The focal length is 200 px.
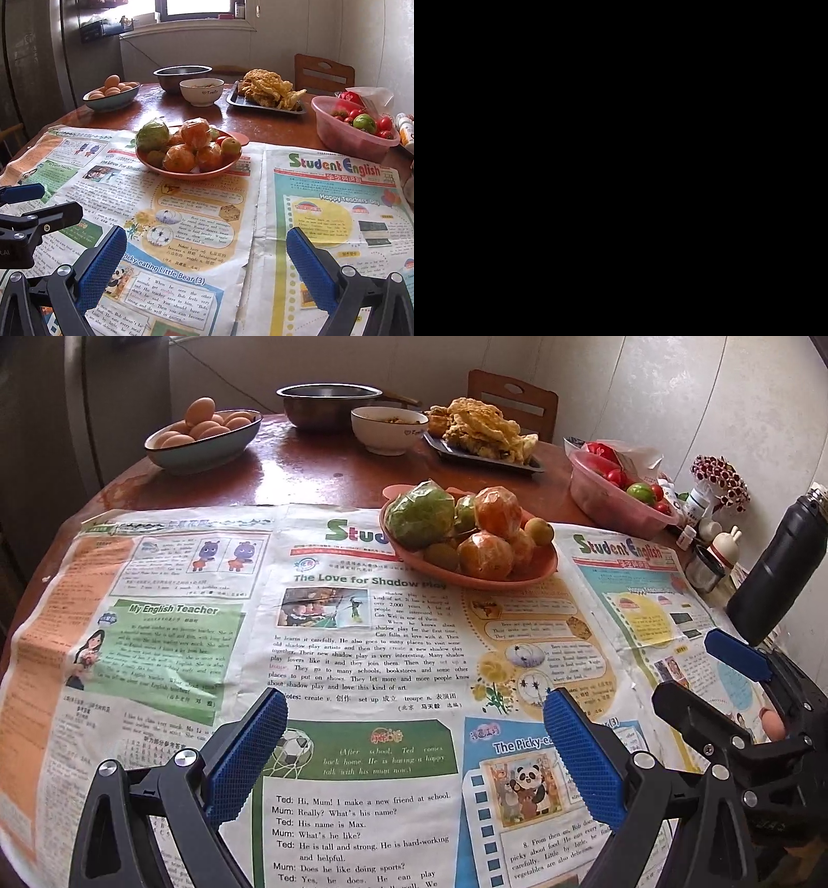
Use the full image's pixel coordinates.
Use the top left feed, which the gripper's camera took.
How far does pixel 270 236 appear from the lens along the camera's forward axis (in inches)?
7.53

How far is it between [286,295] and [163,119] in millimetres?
407

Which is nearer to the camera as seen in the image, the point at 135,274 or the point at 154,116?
the point at 135,274

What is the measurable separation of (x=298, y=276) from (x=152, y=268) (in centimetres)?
13.9

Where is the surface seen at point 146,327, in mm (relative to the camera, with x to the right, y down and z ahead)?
(-49, 128, 117)

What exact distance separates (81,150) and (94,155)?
5.0cm

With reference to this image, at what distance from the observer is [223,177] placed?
26.9 cm

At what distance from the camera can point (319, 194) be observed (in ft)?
0.78

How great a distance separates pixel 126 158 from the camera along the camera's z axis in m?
0.30

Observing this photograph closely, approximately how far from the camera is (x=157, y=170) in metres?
0.24

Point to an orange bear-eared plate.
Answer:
(225, 165)

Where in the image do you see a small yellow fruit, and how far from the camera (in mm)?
(230, 146), 258 mm

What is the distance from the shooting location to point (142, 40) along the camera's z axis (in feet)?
3.59

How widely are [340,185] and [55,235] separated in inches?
15.56

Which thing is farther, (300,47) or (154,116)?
(300,47)

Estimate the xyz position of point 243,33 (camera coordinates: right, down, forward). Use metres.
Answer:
(0.234, -0.860, 1.041)

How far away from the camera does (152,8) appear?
1023 mm

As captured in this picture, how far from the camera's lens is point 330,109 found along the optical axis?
15.30 inches

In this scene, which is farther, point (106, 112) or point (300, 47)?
point (300, 47)
